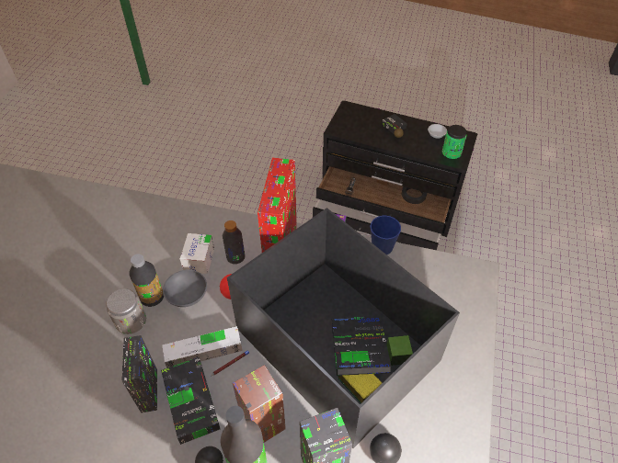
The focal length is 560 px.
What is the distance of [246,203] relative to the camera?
8.801 feet

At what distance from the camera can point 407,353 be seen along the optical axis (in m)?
1.28

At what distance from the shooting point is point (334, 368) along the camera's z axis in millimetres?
1307

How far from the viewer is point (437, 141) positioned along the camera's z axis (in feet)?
7.66

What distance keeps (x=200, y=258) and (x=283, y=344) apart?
397 mm

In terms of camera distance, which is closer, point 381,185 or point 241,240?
point 241,240

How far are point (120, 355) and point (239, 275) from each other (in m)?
0.37

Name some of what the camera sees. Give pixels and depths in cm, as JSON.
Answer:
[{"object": "box", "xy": [202, 346], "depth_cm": 130.4}, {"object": "bottle", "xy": [242, 439], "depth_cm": 97.8}, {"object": "bowl", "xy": [185, 287], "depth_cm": 145.2}, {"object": "jar", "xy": [126, 311], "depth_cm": 130.2}]

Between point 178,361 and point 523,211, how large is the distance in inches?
76.30

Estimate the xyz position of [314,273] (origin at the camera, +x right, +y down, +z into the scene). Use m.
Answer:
(0.016, 0.111, 1.482)

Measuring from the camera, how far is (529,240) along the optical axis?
2.54 metres

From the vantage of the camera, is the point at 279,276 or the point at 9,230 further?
the point at 9,230

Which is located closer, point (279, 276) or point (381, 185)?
point (279, 276)

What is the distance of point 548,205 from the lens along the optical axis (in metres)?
2.67

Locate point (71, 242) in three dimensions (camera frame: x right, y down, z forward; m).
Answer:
(-0.651, 0.032, 1.553)

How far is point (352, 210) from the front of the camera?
2.52m

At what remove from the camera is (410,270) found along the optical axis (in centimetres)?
149.1

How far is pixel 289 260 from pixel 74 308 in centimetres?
55.7
